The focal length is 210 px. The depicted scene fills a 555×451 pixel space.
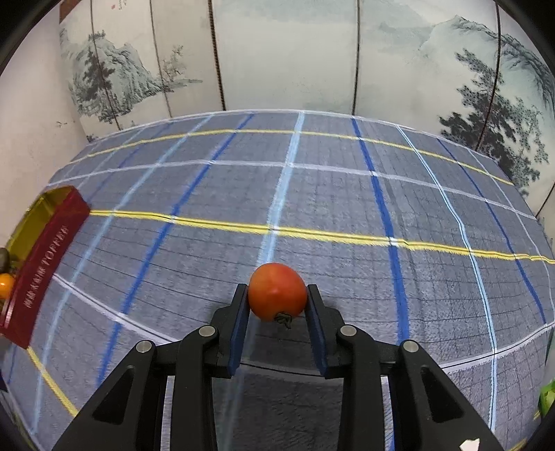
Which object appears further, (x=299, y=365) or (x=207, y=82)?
(x=207, y=82)

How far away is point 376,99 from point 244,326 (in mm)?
785

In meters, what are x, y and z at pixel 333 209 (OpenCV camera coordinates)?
(0.054, -0.025, 0.195)

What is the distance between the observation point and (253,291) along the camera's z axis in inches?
4.09

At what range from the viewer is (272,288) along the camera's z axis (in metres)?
0.10

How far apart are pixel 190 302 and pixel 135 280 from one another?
0.06 meters

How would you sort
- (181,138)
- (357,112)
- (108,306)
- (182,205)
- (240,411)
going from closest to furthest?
(240,411)
(108,306)
(182,205)
(181,138)
(357,112)

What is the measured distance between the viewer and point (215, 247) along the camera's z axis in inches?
6.79

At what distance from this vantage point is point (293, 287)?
10.1 cm

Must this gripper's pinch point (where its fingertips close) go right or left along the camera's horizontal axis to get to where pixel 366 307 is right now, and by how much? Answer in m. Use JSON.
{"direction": "right", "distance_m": 0.061}

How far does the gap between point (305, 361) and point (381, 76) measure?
0.79m

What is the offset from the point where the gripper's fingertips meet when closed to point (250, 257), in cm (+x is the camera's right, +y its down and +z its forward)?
(-2.1, -2.0, 3.6)

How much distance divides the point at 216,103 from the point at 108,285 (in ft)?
2.72

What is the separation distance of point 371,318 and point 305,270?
0.06m

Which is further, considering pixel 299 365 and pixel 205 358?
pixel 299 365

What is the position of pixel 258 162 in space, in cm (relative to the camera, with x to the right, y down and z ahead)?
(-2.1, -9.2, 25.7)

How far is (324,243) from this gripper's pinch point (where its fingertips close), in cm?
6.4

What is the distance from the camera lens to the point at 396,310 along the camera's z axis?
127mm

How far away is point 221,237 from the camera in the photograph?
0.589 feet

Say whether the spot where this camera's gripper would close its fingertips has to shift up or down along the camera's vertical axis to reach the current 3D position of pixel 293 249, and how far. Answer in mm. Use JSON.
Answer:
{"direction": "up", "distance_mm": 26}

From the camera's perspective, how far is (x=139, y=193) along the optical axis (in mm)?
236

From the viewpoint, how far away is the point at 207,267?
0.16m

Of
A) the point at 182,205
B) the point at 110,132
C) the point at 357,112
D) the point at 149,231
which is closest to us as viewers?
the point at 149,231

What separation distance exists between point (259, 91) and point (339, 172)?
0.63m

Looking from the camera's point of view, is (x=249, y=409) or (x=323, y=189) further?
(x=323, y=189)

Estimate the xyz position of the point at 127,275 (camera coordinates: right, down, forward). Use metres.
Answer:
(-0.133, 0.036, 0.156)

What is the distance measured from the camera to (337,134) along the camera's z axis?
31.0 cm
